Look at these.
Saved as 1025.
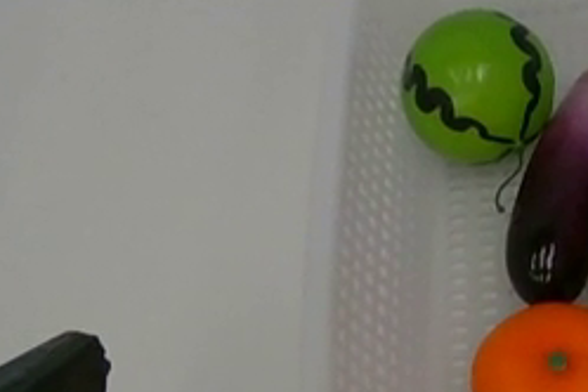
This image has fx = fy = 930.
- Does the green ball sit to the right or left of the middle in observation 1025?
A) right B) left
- A) right
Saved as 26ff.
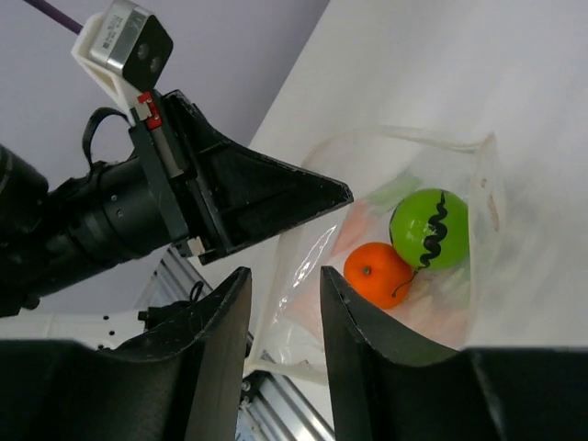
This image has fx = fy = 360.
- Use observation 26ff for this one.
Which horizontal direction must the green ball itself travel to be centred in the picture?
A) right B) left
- B) left
